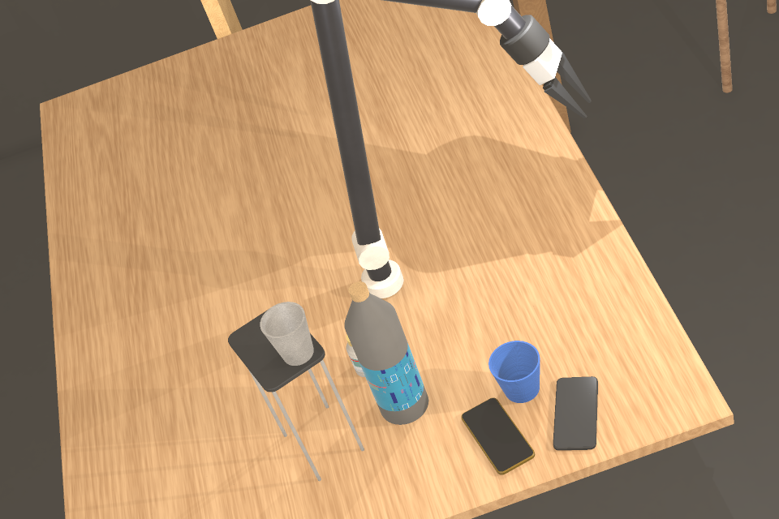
Estimate depth: the phone at [575, 413]. [metres] Return JSON. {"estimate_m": 2.07}
Checking: how far is the bottle at [385, 357] from my camera right now? [metres] Return JSON. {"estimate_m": 2.02}
Guess how far the spot at [324, 274] is from the lens. [metres] Return JSON. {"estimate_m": 2.45}
What is the depth value of the cup at [516, 370]? [metres] Return JSON. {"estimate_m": 2.15}
At what distance from the camera does the spot at [498, 407] appear? [metres] Return JSON. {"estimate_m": 2.12}
The spot at [573, 395] — depth? [metres] Return JSON. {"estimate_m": 2.10}
How far is the spot at [500, 512] from where the picture was taken? [metres] Return JSON. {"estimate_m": 2.86}
Does the spot at [378, 262] lie beyond 1 metre of the camera? Return JSON. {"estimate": true}
